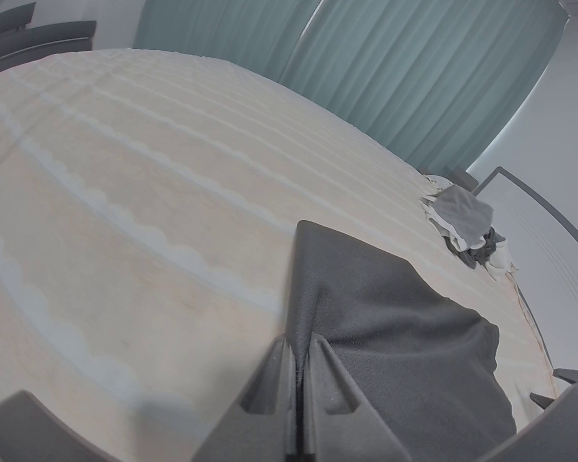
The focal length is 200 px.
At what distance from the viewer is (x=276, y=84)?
3.226 feet

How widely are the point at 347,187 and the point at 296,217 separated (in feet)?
0.51

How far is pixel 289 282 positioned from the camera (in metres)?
0.14

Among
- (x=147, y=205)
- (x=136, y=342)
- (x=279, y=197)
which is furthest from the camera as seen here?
(x=279, y=197)

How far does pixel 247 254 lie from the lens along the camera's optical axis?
0.457 feet

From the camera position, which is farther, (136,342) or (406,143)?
(406,143)

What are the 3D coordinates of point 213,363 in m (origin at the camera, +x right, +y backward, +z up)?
(-0.038, -0.083, -0.064)

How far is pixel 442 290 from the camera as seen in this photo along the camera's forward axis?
0.24m

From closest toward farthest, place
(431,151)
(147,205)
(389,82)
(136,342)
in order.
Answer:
1. (136,342)
2. (147,205)
3. (389,82)
4. (431,151)

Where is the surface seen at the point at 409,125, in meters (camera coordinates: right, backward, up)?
(0.926, -1.278, 0.828)

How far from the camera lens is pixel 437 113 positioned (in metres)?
1.15

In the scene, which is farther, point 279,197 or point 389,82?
point 389,82

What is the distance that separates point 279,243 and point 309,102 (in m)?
1.06

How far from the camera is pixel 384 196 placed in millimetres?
378

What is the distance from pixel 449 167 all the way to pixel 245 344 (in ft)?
6.54

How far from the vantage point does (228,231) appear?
5.73 inches

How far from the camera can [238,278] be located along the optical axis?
123 millimetres

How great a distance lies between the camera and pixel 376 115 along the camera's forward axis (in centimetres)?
130.7

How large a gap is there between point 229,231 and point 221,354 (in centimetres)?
8.6

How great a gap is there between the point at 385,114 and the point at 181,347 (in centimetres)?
171.5

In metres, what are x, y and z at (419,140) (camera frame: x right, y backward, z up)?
(1.035, -1.321, 0.734)

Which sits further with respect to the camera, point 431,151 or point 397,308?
point 431,151

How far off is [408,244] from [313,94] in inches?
58.69
